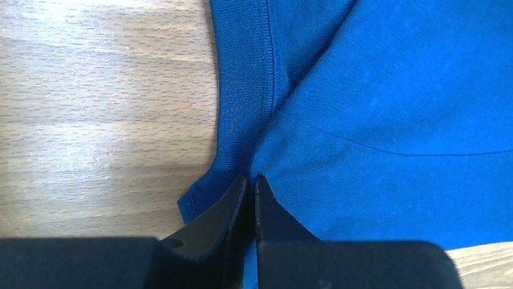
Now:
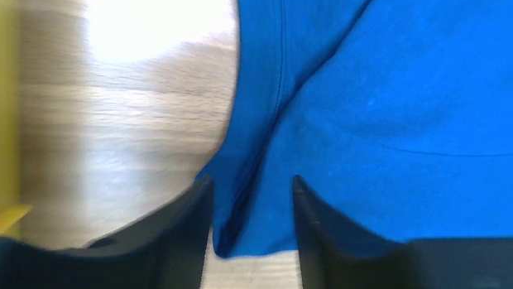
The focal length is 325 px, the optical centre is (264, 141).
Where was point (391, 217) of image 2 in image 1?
[394, 228]
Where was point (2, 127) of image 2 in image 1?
out of view
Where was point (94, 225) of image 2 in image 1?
hidden
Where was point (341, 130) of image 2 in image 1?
[338, 137]
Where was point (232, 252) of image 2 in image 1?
moved
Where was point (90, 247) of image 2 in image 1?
on the gripper
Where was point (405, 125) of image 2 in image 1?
[411, 125]
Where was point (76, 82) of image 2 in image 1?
out of view
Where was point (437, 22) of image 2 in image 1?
[449, 1]
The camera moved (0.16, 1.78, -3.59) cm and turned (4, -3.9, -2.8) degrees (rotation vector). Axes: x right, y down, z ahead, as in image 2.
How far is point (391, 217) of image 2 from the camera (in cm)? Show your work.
Match in image 1: (394, 228)
Lens distortion: small
Corrected for the turn = (394, 228) rotated by (-4, 3.9, 2.8) degrees = (418, 263)
Parallax in y = 263 - 217 = 46 px
Pixels from centre = 263 - 141 = 122 px
Depth = (focal length × move down - pixels from centre × move ahead) / parallax = (325 × 1.78 - 122 × (-3.59)) / 46 = (578.5 - (-437.98)) / 46 = 1016.48 / 46 = 22.1 cm
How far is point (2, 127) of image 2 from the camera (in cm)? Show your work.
Match in image 1: out of view, so can't triangulate
Estimated depth ≈ 14.3 cm
